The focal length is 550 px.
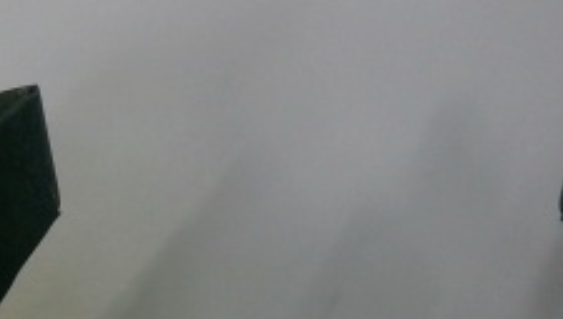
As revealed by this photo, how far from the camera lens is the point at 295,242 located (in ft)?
0.427

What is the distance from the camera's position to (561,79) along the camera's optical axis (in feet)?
0.477

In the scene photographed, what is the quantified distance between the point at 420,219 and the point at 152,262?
6.4 cm

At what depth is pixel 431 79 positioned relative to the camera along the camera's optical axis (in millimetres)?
147

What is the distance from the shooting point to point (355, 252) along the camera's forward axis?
0.129 meters

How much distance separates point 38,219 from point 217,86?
0.250 ft

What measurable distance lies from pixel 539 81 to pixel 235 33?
8.5 centimetres

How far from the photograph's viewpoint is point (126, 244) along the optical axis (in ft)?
0.433

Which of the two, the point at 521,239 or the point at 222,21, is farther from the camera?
the point at 222,21

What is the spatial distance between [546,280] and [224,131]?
84 mm

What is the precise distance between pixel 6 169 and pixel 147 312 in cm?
6.1

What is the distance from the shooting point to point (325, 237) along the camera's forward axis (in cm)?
13.1

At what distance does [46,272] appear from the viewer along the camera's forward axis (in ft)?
0.426

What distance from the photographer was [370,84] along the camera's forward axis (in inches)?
5.81

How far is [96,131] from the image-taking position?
0.476 ft

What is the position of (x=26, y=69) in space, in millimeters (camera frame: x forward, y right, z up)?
(155, -74, 26)

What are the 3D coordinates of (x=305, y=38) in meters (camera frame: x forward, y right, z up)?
(0.155, 0.007, 0.035)

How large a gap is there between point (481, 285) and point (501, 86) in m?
0.054

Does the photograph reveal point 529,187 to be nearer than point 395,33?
Yes

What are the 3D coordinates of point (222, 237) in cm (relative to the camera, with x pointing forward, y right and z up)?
(13.2, -1.4, -1.8)

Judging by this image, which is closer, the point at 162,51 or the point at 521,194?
the point at 521,194
